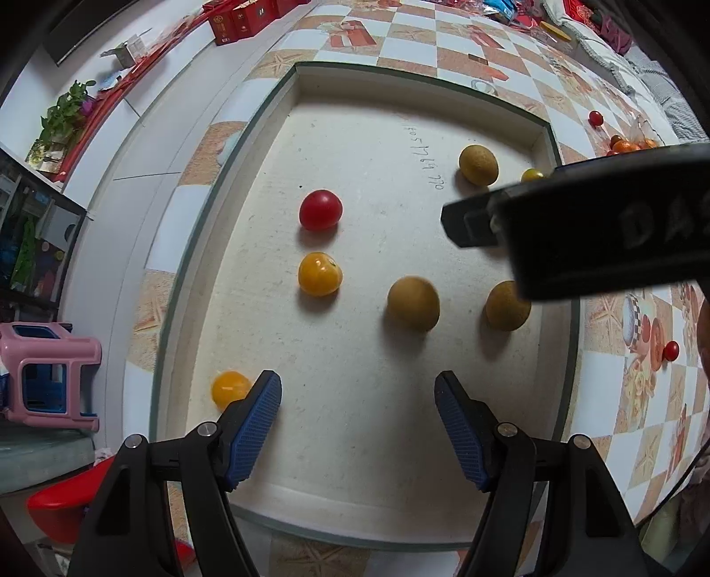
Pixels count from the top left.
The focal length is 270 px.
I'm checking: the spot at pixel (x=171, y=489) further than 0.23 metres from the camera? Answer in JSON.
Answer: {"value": false}
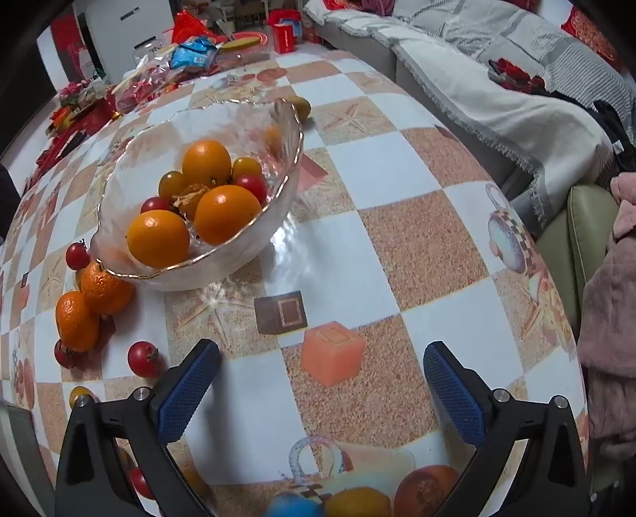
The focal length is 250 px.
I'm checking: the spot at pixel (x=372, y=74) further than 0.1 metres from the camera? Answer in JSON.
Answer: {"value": true}
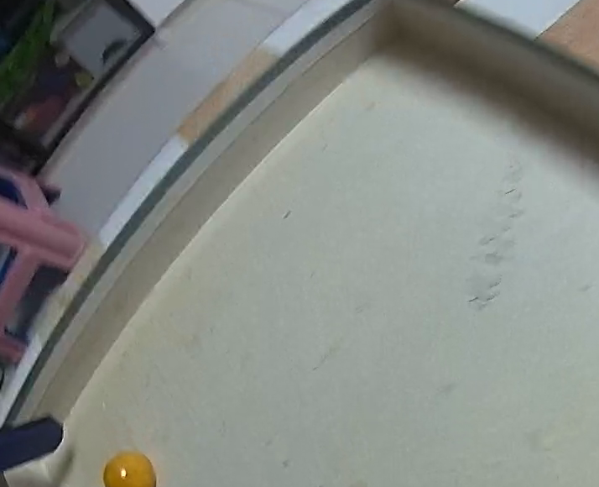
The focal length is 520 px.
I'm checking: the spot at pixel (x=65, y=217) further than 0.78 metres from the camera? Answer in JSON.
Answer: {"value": true}
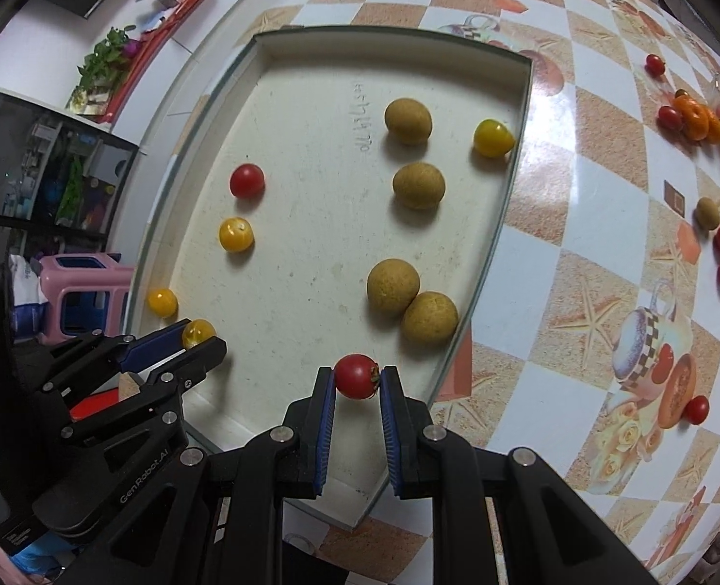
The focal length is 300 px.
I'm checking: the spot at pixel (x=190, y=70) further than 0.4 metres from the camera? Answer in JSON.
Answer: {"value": true}
